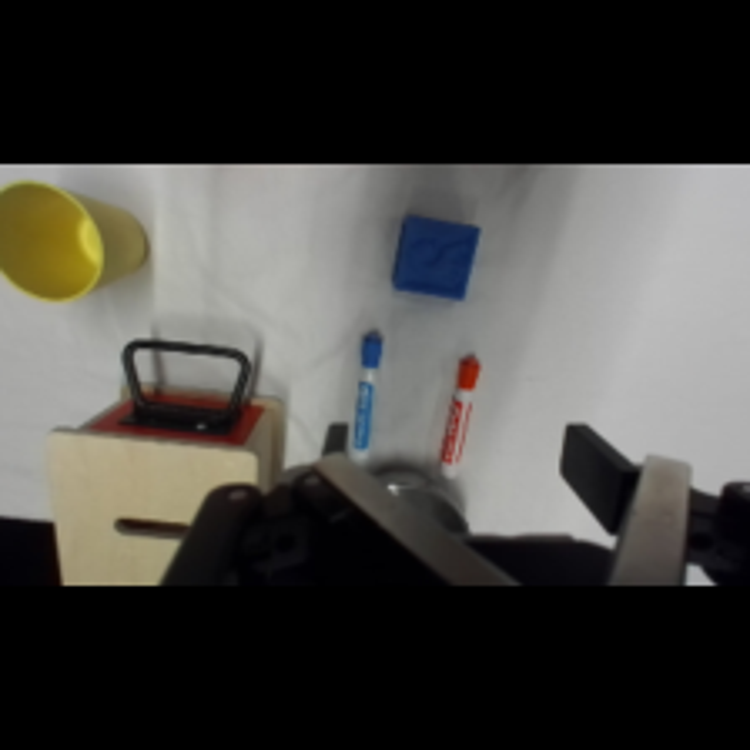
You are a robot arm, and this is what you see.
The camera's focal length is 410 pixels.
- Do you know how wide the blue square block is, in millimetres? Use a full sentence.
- The width of the blue square block is 56 mm.
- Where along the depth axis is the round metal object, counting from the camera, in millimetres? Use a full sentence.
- Relative to the camera, the round metal object sits at a depth of 376 mm.
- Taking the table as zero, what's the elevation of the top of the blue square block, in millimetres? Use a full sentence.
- The top of the blue square block is 54 mm above the table.
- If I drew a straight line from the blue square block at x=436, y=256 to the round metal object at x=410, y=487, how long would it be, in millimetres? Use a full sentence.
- distance from the blue square block at x=436, y=256 to the round metal object at x=410, y=487 is roughly 207 mm
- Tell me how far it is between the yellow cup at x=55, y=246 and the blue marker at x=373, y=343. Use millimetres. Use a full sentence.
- distance from the yellow cup at x=55, y=246 to the blue marker at x=373, y=343 is roughly 263 mm
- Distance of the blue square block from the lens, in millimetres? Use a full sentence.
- By my estimate, the blue square block is 301 mm from the camera.
